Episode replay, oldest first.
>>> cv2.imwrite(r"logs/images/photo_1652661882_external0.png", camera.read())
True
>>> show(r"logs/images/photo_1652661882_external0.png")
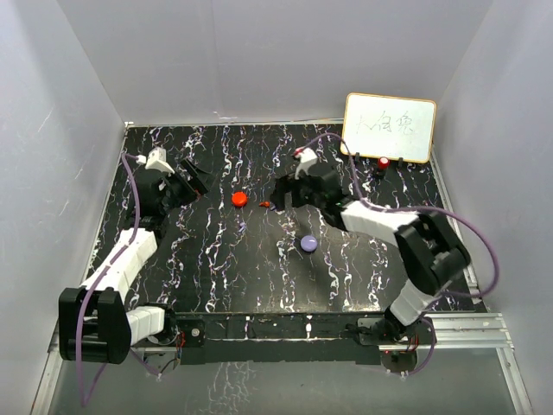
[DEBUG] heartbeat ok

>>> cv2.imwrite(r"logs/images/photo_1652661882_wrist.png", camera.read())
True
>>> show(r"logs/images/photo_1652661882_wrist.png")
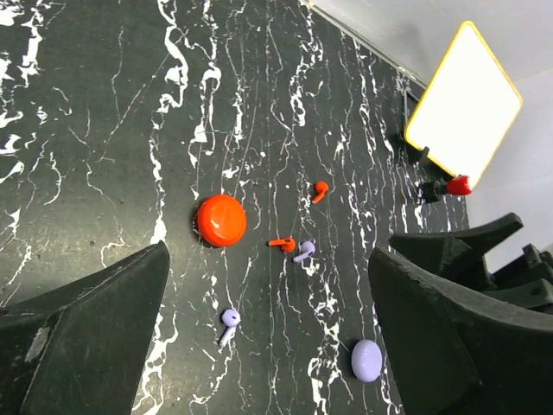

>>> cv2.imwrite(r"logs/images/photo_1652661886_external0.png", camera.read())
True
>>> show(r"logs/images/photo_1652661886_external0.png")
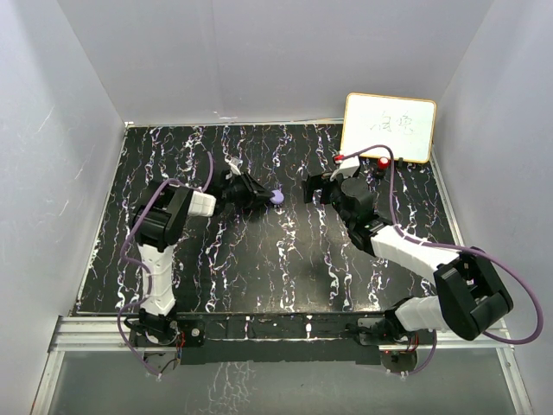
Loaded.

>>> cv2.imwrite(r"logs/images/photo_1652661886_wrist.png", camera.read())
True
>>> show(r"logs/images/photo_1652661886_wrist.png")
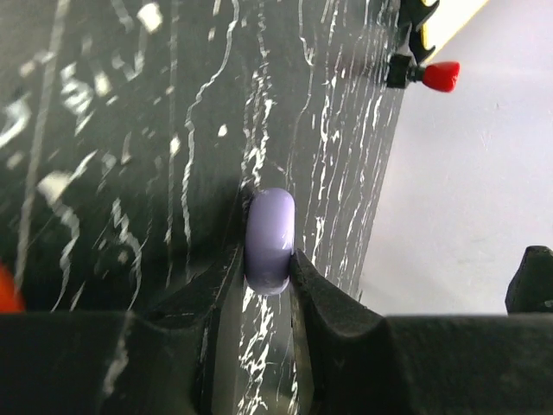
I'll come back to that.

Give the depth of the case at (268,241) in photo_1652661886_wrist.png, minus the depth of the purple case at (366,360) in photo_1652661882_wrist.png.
-0.281 meters.
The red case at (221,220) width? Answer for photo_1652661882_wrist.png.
~0.049 meters.
